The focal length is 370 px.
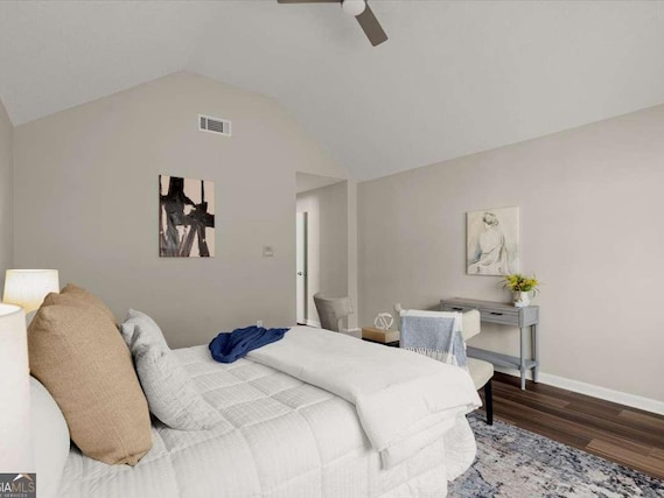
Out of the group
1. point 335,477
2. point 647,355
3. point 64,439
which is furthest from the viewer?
point 647,355

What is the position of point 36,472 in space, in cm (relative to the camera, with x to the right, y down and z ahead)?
(-66, 50, 83)

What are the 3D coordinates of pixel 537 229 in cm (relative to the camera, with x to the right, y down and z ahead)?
(199, -19, 357)

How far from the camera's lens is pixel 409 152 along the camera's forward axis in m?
4.55

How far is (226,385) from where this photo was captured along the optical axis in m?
1.76

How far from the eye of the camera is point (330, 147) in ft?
16.8

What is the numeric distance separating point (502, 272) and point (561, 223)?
73 centimetres

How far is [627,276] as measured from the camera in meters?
3.04

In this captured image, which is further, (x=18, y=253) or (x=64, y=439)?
(x=18, y=253)

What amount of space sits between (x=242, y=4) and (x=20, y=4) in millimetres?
1726

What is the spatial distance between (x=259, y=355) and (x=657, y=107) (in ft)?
11.6

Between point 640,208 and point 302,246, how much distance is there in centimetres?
471

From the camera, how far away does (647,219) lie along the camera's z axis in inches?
116

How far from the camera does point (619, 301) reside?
10.1 ft

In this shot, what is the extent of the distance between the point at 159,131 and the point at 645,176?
4435 mm

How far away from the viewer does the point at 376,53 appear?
3516 mm

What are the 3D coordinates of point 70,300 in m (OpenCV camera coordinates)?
(-0.95, 0.19, 1.35)

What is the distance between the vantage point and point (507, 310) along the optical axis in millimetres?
3458

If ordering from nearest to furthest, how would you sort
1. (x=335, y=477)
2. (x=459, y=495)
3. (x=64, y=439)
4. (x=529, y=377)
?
(x=64, y=439) → (x=335, y=477) → (x=459, y=495) → (x=529, y=377)

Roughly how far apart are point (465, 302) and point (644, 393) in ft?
5.17

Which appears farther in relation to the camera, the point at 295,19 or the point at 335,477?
the point at 295,19

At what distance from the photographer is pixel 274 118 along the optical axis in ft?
15.3

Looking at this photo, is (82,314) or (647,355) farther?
(647,355)
